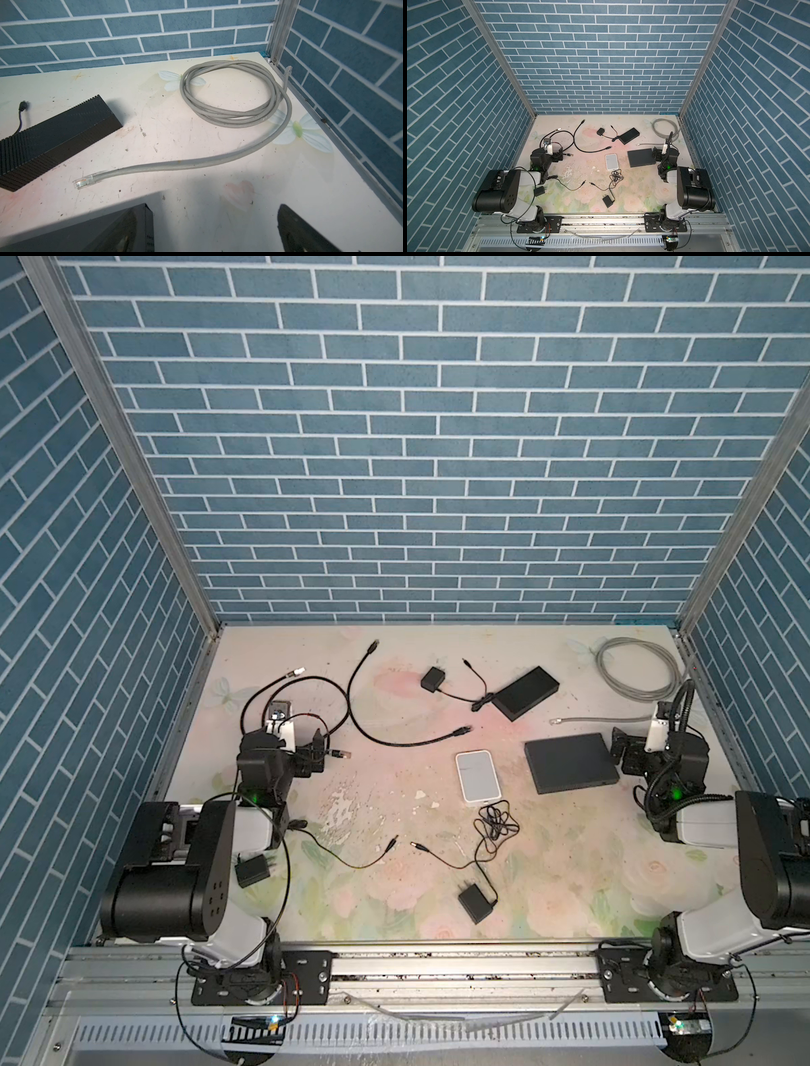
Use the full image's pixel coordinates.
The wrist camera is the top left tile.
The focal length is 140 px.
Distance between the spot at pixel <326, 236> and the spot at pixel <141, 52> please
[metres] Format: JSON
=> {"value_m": 0.492}
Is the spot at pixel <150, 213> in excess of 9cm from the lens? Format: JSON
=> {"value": true}
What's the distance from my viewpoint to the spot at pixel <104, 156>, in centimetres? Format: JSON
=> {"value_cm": 20.4}
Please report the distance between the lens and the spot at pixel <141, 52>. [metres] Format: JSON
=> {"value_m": 0.389}
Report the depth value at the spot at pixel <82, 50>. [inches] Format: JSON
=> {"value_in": 14.4}
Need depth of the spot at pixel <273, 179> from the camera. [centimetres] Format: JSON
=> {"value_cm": 18.1}
